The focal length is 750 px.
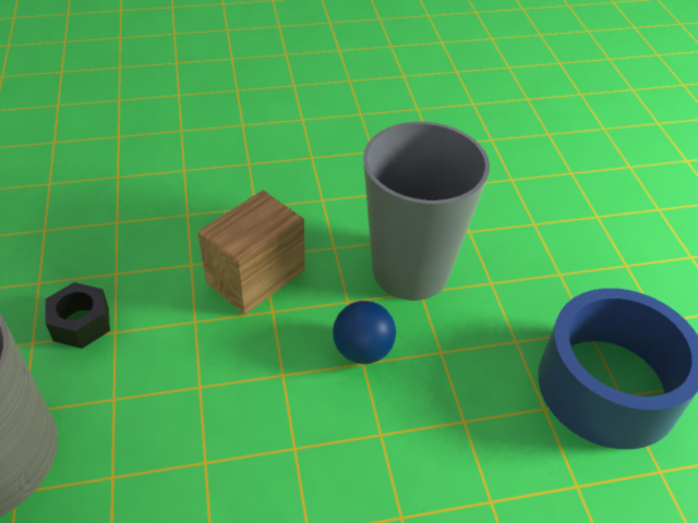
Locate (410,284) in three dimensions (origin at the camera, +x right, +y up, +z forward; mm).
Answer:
(44, -17, 537)

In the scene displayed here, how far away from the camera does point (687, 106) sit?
2.397 feet

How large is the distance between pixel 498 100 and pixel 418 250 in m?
0.29

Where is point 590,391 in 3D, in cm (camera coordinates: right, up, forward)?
(14.5, -7.8, 44.9)

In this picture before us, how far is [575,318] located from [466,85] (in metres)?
0.33

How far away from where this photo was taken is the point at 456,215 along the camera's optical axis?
480 mm

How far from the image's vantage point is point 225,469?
1.503 ft

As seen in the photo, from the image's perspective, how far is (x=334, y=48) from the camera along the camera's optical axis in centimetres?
77.9

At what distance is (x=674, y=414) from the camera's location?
453 millimetres

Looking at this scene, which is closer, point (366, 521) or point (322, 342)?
point (366, 521)

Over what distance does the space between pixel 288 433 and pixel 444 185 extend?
0.21 meters

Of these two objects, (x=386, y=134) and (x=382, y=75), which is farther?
(x=382, y=75)

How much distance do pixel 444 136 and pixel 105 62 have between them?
400 mm

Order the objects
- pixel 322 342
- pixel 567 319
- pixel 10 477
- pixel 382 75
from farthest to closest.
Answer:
pixel 382 75 → pixel 322 342 → pixel 567 319 → pixel 10 477

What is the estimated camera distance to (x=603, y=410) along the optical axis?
0.45m

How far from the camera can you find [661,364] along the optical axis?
0.51m

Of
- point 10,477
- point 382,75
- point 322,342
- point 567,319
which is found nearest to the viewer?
point 10,477

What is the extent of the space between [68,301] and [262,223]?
0.15 m

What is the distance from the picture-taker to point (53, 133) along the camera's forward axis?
0.67m

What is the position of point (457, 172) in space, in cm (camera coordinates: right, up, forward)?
(7.7, 6.3, 52.9)

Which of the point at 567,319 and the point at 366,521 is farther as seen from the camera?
the point at 567,319

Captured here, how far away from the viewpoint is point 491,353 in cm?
52.3

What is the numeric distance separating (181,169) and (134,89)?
5.11 inches
